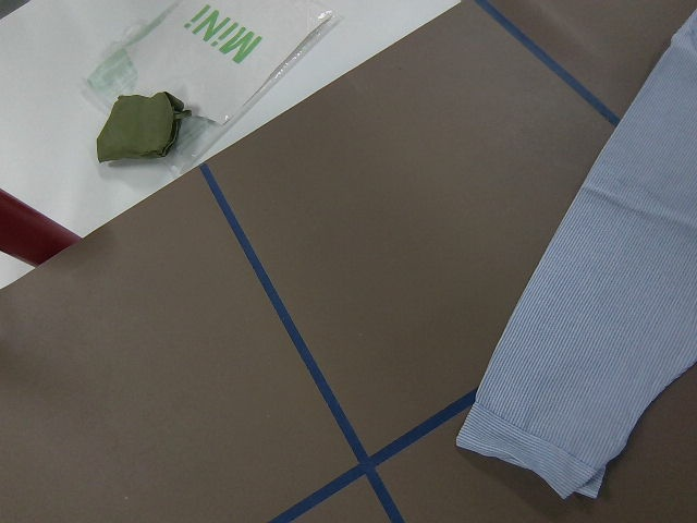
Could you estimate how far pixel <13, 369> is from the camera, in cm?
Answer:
approximately 57.0 cm
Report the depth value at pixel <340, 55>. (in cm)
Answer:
approximately 77.8 cm
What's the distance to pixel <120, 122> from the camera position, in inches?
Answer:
approximately 31.1 in
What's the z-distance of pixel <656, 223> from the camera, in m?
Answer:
approximately 0.481 m
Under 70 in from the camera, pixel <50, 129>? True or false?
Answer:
true
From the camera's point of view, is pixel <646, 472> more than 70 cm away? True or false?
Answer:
false
